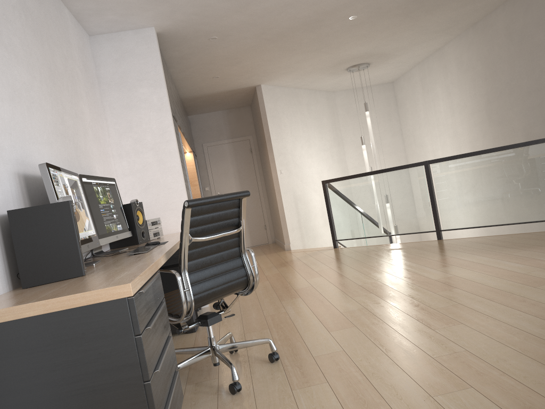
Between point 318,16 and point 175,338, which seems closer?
point 175,338

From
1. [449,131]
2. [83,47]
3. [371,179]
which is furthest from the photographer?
[449,131]

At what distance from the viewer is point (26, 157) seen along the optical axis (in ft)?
7.85

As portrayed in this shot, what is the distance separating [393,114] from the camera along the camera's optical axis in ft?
30.9

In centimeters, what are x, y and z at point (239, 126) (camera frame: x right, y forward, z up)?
(-63, 911, 151)

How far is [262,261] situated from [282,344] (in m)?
3.92

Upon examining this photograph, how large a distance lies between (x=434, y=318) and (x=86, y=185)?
7.66 ft

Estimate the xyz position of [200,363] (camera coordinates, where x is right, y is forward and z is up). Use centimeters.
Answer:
(-44, 291, -98)

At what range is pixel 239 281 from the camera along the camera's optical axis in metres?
2.65

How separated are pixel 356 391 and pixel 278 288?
2.64m

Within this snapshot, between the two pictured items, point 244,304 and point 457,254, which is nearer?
point 244,304

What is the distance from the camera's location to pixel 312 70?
7227 mm

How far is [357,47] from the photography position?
21.2ft

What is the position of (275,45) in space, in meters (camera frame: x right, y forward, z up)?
(0.04, 5.68, 1.92)

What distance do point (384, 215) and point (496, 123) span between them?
1.93m

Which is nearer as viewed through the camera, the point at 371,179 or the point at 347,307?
the point at 347,307

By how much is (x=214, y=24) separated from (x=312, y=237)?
434cm

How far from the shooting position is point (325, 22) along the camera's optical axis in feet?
17.1

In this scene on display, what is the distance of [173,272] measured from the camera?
2.32 metres

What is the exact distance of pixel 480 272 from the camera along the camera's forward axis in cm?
386

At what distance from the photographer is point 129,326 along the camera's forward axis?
1503 millimetres

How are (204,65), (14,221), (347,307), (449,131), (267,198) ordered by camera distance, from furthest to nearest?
(267,198), (449,131), (204,65), (347,307), (14,221)

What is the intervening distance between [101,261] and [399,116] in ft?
25.8
